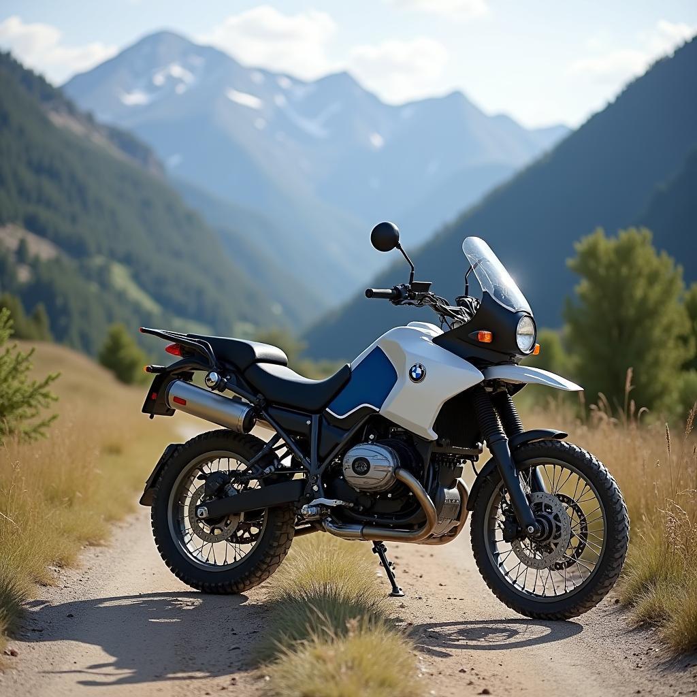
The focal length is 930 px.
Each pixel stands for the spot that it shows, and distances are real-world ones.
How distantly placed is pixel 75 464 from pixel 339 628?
4.86 meters

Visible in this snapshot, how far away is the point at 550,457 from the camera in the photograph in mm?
5504

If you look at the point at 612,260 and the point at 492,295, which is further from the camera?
the point at 612,260

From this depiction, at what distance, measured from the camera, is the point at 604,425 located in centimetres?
844

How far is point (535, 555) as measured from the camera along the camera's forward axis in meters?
5.52

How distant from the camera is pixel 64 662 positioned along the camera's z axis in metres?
4.75

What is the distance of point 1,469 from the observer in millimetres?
7535

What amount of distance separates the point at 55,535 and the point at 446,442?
3.28 m

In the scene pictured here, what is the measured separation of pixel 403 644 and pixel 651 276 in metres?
20.5

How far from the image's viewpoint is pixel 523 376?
5.38m

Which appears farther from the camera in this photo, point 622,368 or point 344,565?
point 622,368

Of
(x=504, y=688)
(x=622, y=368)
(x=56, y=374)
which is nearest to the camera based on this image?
(x=504, y=688)

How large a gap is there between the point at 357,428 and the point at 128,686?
6.81 ft

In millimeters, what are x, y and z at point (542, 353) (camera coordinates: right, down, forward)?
(11955, 314, 57188)

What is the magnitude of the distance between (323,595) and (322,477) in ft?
2.65

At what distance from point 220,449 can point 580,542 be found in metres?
2.45

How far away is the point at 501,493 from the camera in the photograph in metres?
5.71

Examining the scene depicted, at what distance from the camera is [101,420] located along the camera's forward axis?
15.4 metres

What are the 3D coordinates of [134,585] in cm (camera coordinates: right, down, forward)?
(-152, 168, 661)

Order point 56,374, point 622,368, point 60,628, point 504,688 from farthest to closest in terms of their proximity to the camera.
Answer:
point 622,368, point 56,374, point 60,628, point 504,688

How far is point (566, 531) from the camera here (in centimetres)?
544

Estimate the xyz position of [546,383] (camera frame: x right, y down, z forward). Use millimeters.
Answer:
(1142, 202, 5352)

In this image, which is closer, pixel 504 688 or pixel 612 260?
pixel 504 688
